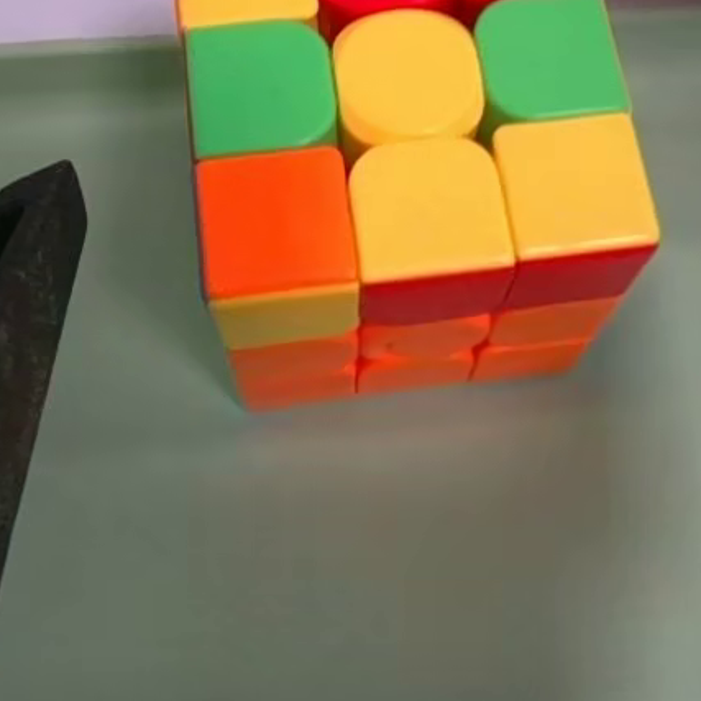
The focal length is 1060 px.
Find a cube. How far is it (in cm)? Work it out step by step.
Location: (416, 127)
Endpoints: (337, 83), (480, 68)
Apparent size = sqrt((480 - 337)**2 + (83 - 68)**2) = 144 px
Actual size ~ 1.9 cm
Depth = focal length * actual size / apparent size = 1060 * 1.9 / 144 = 14.0 cm
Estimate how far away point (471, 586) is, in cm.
16.5
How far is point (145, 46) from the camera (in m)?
0.191
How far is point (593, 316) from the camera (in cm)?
15.2
